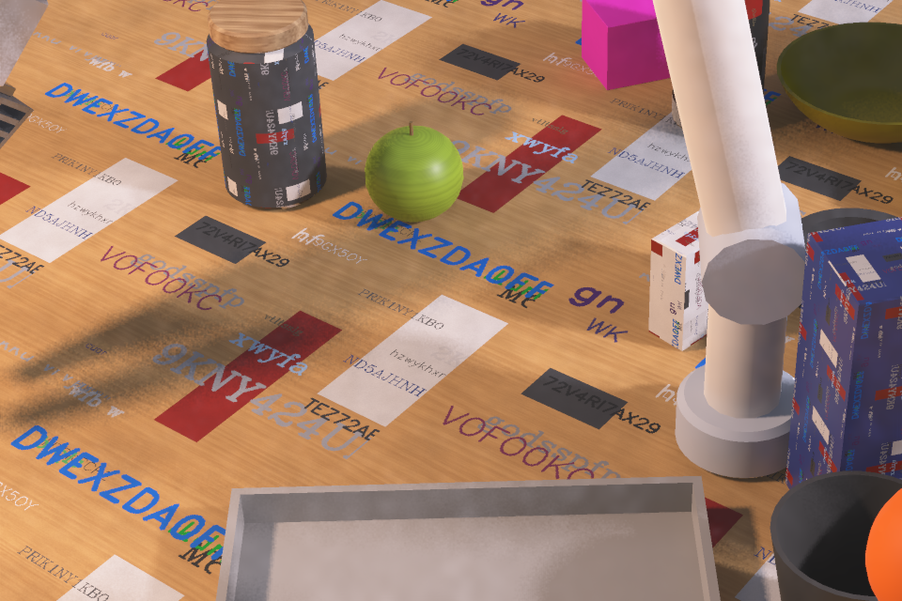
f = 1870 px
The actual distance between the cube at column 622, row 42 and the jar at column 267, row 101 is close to 0.30 m.
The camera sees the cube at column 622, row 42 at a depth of 1.40 m.
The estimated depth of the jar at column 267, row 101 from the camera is 1.25 m.
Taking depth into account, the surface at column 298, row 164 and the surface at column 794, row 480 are 0.43 m apart.
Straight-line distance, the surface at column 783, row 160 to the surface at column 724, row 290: 0.37 m.
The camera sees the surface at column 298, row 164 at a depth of 1.29 m.
